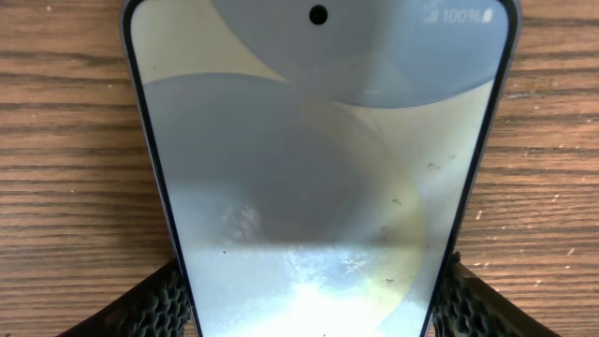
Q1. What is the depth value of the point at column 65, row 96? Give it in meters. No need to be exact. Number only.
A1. 0.07

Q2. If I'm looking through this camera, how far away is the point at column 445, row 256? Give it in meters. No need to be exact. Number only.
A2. 0.08

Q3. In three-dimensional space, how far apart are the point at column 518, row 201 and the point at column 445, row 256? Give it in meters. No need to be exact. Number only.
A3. 0.03

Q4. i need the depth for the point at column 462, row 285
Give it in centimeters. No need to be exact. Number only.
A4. 8

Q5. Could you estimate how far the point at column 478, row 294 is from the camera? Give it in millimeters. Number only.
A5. 71

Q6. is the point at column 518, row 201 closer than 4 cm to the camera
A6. No

